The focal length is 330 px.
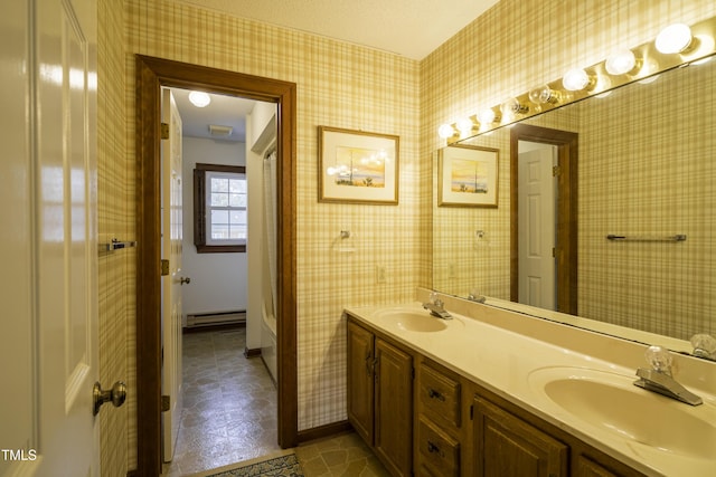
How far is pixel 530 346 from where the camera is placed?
1.46 metres

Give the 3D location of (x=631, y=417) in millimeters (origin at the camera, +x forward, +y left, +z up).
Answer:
(1021, -846, -553)

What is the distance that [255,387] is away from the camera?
2.83 meters

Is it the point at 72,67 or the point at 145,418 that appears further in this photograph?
the point at 145,418

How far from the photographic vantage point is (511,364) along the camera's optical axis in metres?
1.25

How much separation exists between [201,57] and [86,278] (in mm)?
1598

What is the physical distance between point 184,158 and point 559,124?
4304mm

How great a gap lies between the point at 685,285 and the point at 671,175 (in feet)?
1.21

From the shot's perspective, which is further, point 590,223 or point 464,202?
point 464,202

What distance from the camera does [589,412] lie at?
1099mm

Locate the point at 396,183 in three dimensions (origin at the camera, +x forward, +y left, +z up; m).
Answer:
(2.31, -0.27, 0.38)

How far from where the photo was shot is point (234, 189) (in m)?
4.68

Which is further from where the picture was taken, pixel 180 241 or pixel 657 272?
pixel 180 241

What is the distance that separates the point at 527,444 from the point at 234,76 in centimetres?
216

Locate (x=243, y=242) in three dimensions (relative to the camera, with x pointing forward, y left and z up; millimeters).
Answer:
(4660, 1619, -63)

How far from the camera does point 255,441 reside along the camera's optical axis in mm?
2074

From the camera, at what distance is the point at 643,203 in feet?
3.90

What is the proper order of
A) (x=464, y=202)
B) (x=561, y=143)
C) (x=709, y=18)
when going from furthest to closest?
(x=464, y=202)
(x=561, y=143)
(x=709, y=18)

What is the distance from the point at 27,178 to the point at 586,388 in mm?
1499

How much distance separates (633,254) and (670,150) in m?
0.38

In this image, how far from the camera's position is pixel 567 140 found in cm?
145

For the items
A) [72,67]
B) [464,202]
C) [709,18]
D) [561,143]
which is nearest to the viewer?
[72,67]

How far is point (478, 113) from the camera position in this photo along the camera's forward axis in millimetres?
1942
